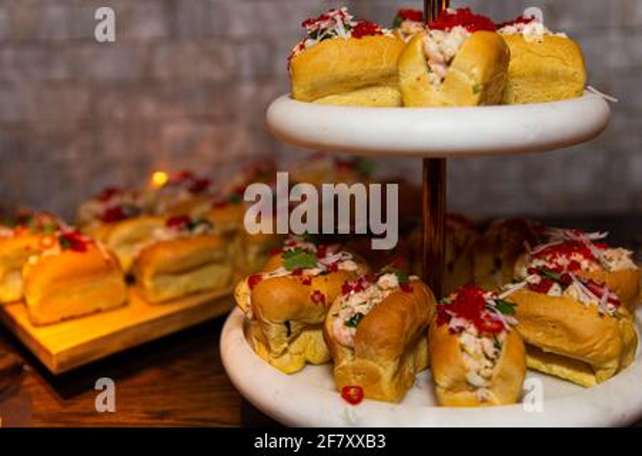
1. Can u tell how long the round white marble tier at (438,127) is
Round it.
17 centimetres
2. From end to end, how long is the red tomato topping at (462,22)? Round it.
4 centimetres
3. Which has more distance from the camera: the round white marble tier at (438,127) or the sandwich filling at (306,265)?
the sandwich filling
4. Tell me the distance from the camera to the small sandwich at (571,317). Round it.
63 centimetres
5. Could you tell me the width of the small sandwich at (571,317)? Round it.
6 centimetres
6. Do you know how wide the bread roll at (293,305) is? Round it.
5 centimetres
